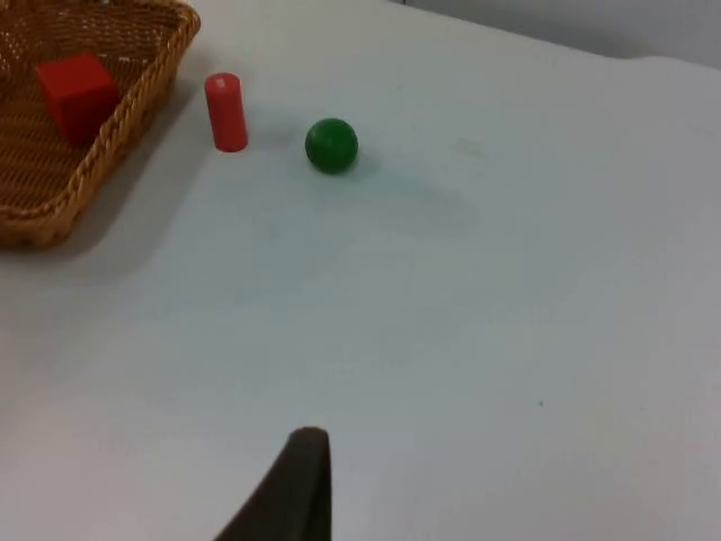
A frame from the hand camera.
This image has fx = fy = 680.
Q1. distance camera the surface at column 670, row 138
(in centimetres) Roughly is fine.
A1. about 62 centimetres

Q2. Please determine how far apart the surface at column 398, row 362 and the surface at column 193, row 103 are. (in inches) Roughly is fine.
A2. about 14 inches

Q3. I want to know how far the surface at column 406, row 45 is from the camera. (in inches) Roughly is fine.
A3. about 28 inches

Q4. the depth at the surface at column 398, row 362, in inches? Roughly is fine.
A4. about 18 inches

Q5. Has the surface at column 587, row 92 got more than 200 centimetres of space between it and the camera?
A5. no

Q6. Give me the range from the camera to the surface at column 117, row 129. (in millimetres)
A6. about 535 millimetres

